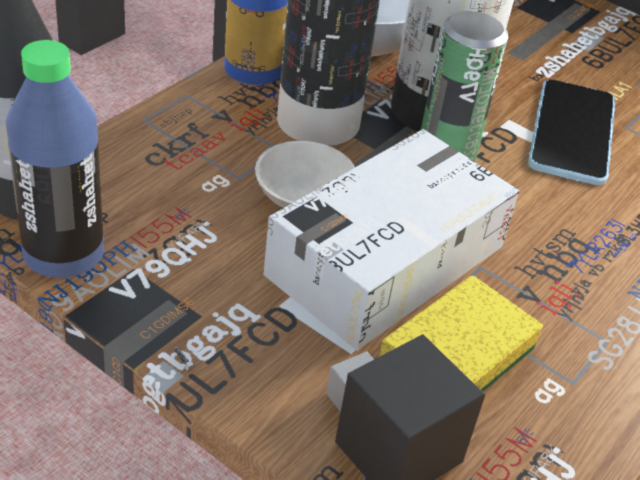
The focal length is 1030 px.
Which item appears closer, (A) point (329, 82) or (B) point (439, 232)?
(B) point (439, 232)

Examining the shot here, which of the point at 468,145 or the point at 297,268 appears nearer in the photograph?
the point at 297,268

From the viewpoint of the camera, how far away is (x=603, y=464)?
68.5 cm

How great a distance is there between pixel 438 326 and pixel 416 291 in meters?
0.039

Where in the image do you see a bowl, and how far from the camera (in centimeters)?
[298, 169], 87.1 centimeters

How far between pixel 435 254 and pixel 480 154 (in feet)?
0.690

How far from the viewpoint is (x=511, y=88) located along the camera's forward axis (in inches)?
39.75

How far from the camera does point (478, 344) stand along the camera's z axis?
0.717 meters

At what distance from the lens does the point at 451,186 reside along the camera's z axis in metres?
0.788

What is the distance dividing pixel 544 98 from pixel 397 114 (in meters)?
0.150

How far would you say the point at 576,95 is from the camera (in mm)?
997

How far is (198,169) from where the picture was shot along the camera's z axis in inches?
34.19

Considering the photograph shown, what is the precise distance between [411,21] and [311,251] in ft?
0.893

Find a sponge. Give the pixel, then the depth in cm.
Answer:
[473, 331], 72.6 cm

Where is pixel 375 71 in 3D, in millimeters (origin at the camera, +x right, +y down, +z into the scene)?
(54, -165, 1007)

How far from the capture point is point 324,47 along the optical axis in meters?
0.842

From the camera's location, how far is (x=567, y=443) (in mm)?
695

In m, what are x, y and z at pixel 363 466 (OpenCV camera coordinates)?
(0.028, 0.144, 0.654)

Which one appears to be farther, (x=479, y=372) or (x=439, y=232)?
(x=439, y=232)
